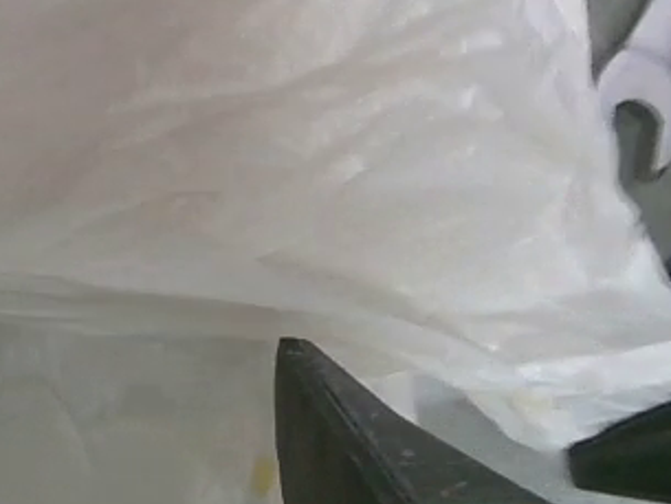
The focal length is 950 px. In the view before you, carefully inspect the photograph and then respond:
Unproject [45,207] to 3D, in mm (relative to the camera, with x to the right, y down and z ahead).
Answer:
(-76, -12, 240)

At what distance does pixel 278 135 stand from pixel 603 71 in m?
0.137

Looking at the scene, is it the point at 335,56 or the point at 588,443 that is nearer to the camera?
the point at 588,443

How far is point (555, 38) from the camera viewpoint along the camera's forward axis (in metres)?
0.276

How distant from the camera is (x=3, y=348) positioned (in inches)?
9.33

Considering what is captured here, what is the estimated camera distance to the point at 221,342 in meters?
0.251

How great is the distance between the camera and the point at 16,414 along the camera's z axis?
9.24 inches

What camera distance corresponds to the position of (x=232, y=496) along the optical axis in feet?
0.798

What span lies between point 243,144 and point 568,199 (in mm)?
85

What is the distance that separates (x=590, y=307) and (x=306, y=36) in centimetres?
10.1

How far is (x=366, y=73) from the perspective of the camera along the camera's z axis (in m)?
0.263

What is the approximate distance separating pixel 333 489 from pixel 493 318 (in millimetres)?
151

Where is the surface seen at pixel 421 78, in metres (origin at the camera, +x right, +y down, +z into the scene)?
(0.022, -0.047, 0.265)

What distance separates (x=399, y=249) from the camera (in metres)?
0.257

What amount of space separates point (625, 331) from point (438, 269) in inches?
1.95

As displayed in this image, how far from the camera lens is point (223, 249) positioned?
252 mm

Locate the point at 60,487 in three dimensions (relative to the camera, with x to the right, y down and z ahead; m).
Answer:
(-0.070, 0.060, 0.234)

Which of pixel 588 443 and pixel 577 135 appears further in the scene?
pixel 577 135

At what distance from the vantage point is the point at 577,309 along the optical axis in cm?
24.1

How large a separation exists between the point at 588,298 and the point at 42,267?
13.5 centimetres
